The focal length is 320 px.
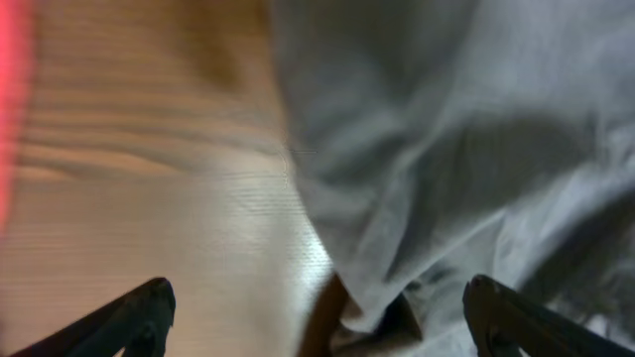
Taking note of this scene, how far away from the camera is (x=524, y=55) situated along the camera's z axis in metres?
0.177

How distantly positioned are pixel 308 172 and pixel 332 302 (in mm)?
100

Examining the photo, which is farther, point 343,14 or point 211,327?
point 211,327

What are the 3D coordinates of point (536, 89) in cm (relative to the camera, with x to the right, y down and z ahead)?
(12.5, -5.2, 18.4)

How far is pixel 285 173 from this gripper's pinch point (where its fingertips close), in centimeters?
10.3

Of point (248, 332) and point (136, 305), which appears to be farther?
point (248, 332)

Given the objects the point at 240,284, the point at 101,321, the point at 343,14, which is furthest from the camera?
the point at 240,284

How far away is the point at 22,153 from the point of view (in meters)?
0.172

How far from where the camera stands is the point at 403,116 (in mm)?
183

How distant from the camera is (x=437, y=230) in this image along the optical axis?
204 millimetres

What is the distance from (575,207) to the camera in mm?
211

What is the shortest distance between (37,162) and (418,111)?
21.3 centimetres

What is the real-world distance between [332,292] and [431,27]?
17.4 centimetres

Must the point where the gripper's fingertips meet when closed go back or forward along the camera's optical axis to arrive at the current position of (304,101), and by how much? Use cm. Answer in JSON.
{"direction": "forward", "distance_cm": 8.0}

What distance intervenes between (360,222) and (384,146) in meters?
0.051

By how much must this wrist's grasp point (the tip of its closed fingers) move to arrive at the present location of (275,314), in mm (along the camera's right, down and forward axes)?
(-31, 62, 131)

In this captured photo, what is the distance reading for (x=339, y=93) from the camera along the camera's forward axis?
6.91 inches

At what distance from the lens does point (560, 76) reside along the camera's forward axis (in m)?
0.183

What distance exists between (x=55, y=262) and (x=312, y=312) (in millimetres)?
167

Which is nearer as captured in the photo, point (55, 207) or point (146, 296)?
point (146, 296)

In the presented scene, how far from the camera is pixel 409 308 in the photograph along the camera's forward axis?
0.728 ft

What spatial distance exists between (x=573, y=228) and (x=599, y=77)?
9.8 cm

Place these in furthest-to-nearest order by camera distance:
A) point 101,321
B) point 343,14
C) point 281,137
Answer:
point 281,137 → point 343,14 → point 101,321

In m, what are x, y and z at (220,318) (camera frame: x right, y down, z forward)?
(-0.069, 0.097, 0.223)

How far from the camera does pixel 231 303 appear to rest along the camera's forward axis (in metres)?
0.219

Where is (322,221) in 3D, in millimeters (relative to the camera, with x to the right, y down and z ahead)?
(2, 26, 202)

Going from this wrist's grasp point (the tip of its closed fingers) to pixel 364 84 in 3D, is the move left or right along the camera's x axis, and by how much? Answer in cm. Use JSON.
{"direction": "right", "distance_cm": 2.5}
